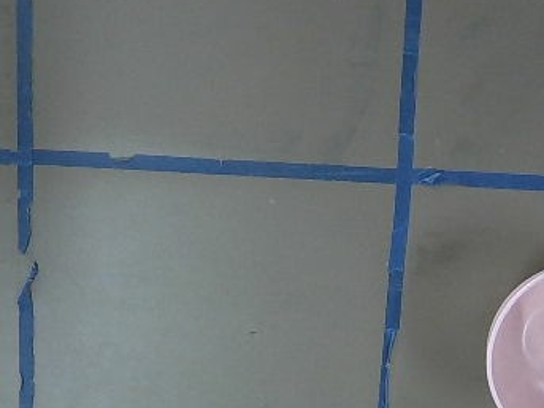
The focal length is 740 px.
**Question:** What's the depth of the spot at pixel <10, 299> in this frame? Answer in cm. Answer in JSON.
**Answer:** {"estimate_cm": 49.6}

**Question:** What is the Euclidean distance between the spot at pixel <281, 288> and the spot at pixel <126, 15>? Answer in cm. Answer in JSON.
**Answer:** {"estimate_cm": 19.6}

**Question:** Report the depth value at the spot at pixel <494, 97>. Answer in cm. Answer in JSON.
**Answer:** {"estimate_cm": 46.1}

**Question:** How far from the camera would you say the spot at pixel <281, 288> is? Answer in cm. Answer in JSON.
**Answer:** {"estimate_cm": 48.1}

**Question:** Could you estimate how far the spot at pixel <338, 254> is from the camera? Answer in cm. Answer in JSON.
**Answer:** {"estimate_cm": 47.6}

**Question:** Need depth of the spot at pixel <289, 50> from the camera. Answer in cm. Answer in JSON.
**Answer:** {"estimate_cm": 47.0}

**Question:** The spot at pixel <126, 15> is how far from the camera? Answer in cm. Answer in JSON.
**Answer:** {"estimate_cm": 47.7}

